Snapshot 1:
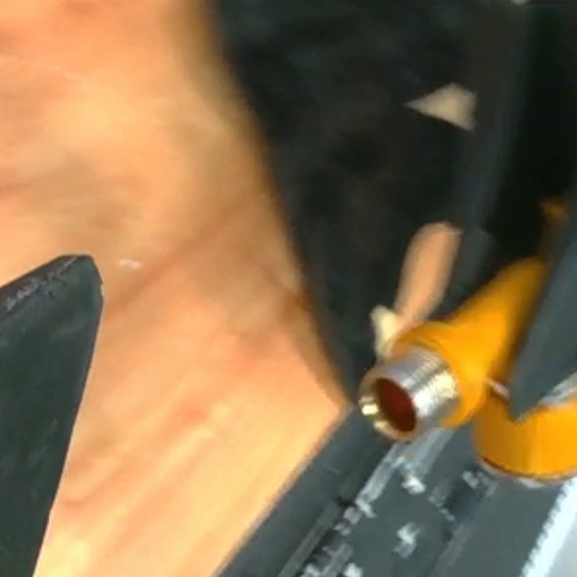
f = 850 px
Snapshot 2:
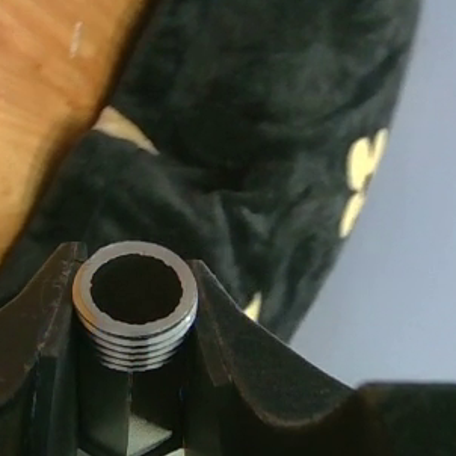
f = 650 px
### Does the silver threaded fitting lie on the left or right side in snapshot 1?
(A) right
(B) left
A

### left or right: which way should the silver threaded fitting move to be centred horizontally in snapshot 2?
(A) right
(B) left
A

